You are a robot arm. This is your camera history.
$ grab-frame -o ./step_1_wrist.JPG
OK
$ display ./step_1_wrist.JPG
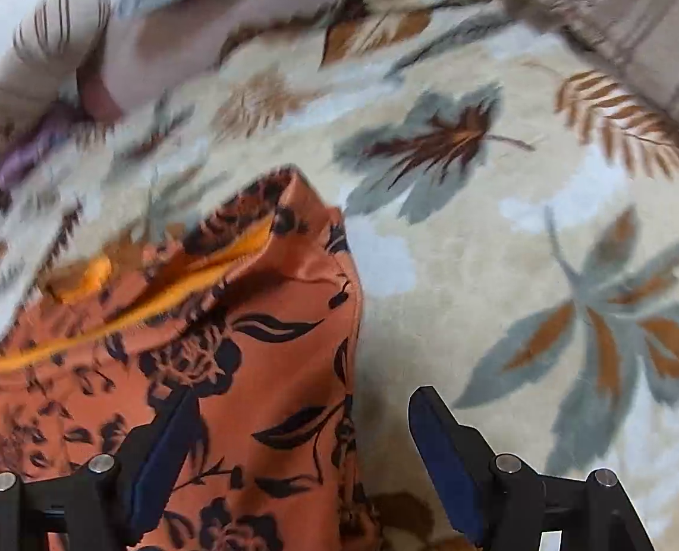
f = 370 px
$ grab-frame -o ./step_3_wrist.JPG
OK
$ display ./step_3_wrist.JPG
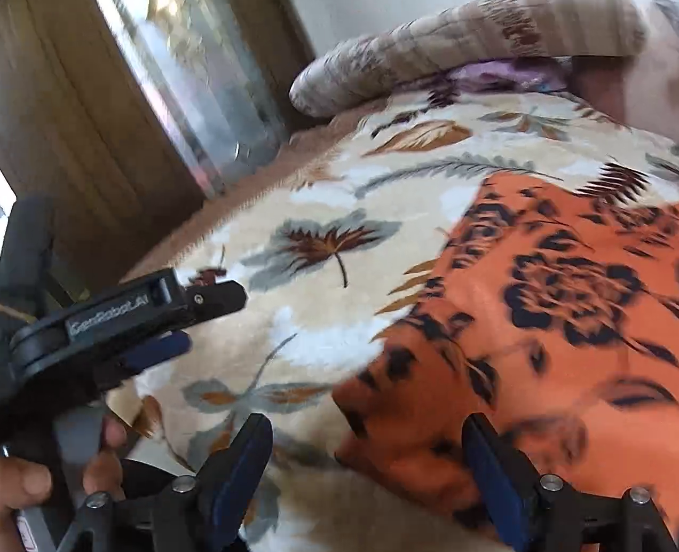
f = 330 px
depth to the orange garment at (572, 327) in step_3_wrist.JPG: 123 mm.
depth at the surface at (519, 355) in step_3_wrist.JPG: 125 mm.
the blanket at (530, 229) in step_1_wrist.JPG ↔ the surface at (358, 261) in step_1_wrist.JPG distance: 109 mm.
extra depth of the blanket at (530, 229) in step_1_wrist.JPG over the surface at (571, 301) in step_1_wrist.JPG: 31 mm.
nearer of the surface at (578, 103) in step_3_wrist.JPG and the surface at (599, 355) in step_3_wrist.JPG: The surface at (599, 355) in step_3_wrist.JPG.
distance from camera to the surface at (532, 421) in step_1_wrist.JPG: 144 mm.
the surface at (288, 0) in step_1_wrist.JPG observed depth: 411 mm.
